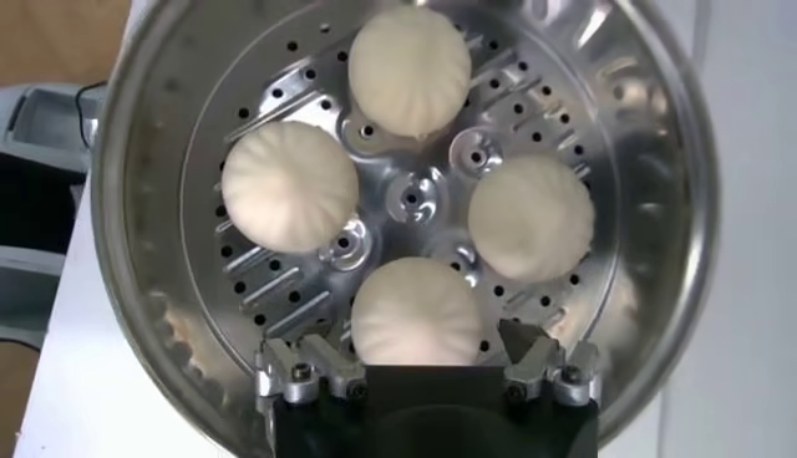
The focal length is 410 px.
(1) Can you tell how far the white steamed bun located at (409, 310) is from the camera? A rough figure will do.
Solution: 21cm
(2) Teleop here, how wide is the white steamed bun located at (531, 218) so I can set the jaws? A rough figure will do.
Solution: 7cm
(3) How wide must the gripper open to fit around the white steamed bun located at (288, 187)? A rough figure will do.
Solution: 7cm
